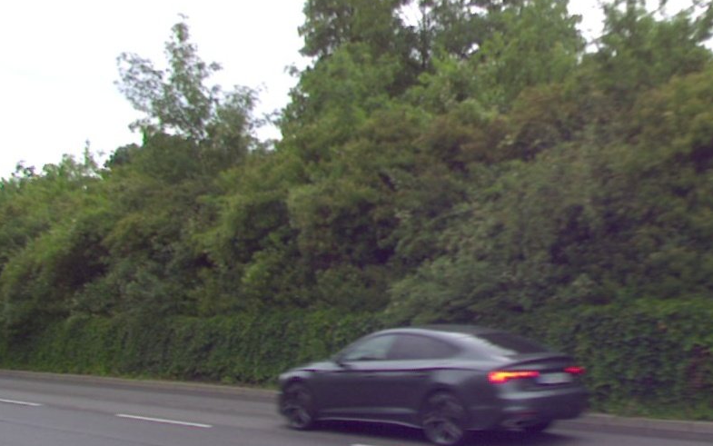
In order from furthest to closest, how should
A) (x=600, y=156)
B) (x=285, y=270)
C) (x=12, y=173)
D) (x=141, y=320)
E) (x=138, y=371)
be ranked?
(x=12, y=173) → (x=141, y=320) → (x=138, y=371) → (x=285, y=270) → (x=600, y=156)

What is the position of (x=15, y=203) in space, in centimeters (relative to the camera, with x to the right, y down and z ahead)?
(-1342, -63, 3903)

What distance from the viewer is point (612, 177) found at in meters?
12.9

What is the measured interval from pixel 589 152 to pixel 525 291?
2.41 meters

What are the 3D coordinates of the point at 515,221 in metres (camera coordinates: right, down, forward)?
(2.48, -0.05, 13.90)

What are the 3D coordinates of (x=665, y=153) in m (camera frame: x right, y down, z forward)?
(4.53, -1.01, 12.96)

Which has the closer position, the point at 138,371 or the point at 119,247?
the point at 138,371

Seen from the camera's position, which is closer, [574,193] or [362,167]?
[574,193]

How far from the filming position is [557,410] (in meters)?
9.04

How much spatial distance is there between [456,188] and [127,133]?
14111mm

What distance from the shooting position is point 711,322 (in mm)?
11428

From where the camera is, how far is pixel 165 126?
26.1 metres

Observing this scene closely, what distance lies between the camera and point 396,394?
10.9 meters

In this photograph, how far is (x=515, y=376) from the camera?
9.57 meters

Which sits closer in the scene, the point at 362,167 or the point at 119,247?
the point at 362,167

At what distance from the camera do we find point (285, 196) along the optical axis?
20.3 meters

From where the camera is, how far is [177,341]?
21884 mm

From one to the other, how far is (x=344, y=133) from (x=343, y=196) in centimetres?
430

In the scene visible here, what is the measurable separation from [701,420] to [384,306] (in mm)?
7353

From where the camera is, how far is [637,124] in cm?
1337

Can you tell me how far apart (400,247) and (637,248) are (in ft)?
17.0

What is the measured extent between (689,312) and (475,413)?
3671 mm

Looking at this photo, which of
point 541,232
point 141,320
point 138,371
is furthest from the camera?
point 141,320
